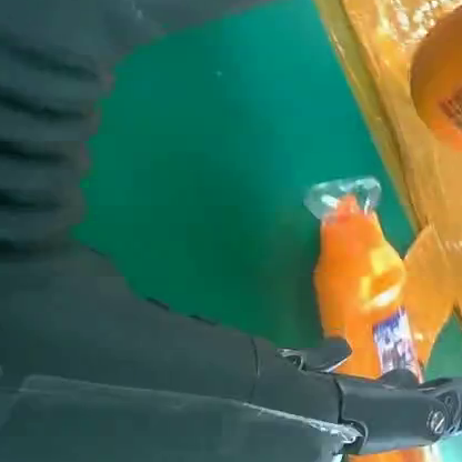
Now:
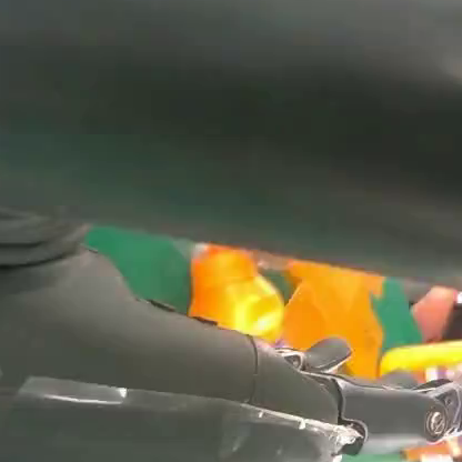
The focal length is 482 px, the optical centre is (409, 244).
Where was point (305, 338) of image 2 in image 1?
[424, 284]
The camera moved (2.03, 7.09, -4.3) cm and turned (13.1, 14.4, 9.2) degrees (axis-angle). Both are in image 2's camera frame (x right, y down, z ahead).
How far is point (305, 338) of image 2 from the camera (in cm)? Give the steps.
Match in image 1: (424, 284)
Lens distortion: small
Without the rotation = (424, 284) rotated by (-13.1, -14.4, -9.2) degrees = (315, 409)
Shift in y = 409 − 338 = 71 px
Pixels from centre = 409 − 244 = 165 px
Depth = (focal length × move down − pixels from centre × move ahead) ÷ shift = (482 × 7.09 − 165 × (-4.3)) ÷ 71 = (3417.38 − (-709.5)) ÷ 71 = 4126.88 ÷ 71 = 58.1 cm
